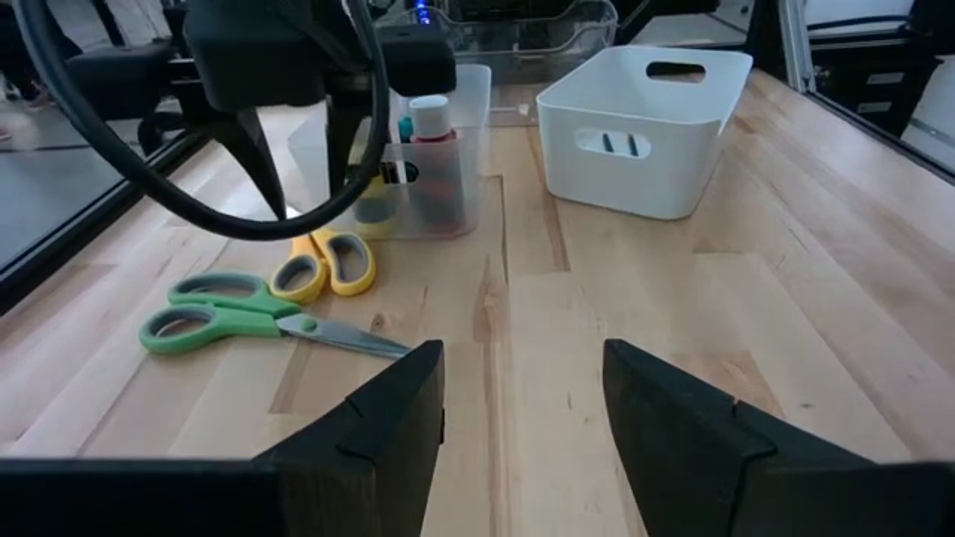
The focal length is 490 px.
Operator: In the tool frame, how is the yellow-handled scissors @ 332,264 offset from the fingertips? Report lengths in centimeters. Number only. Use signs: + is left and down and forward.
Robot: [11.9, 5.8, 23.2]
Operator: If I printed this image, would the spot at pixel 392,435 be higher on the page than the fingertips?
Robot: no
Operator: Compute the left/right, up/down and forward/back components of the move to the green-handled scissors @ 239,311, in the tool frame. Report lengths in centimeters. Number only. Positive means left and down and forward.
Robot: [16.8, 7.4, 18.7]
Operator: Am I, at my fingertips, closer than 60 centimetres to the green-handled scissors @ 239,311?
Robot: yes
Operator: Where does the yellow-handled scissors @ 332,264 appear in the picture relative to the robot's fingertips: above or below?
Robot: above
